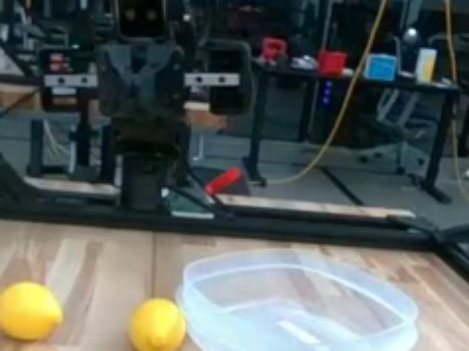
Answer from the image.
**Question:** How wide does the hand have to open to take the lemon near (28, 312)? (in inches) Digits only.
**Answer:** 1.7

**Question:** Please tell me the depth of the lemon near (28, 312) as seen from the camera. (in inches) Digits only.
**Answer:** 18.6

